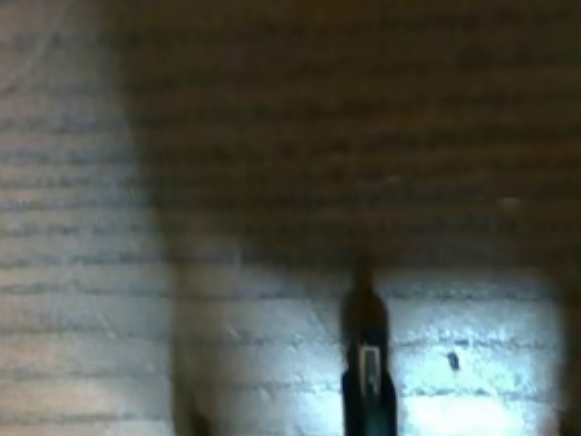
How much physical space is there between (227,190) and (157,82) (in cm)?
1.4

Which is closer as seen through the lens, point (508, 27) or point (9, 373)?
point (508, 27)

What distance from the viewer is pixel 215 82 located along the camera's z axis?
0.075m

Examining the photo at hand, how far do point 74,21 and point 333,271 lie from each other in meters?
0.040

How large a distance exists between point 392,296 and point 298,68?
3.0cm

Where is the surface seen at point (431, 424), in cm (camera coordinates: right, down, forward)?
(2.0, 2.9, 9.1)

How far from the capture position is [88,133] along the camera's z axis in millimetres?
80

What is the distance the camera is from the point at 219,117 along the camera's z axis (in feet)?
0.252

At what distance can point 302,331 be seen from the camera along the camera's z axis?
8.7cm

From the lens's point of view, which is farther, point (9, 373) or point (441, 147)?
point (9, 373)

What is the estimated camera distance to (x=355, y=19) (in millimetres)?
70

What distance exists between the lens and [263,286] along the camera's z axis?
0.279 feet

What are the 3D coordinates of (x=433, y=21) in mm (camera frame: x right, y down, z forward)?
(15, -20, 69)

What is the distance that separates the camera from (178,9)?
72 mm

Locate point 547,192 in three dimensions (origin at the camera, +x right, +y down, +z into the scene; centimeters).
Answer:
(3.0, -0.3, 7.4)

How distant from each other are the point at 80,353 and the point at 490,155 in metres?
0.062

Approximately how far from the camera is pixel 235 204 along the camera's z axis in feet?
0.266

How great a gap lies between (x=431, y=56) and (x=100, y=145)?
0.129 ft

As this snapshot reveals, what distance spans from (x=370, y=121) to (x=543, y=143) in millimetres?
19

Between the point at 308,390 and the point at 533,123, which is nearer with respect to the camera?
the point at 533,123

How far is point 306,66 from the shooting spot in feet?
0.238
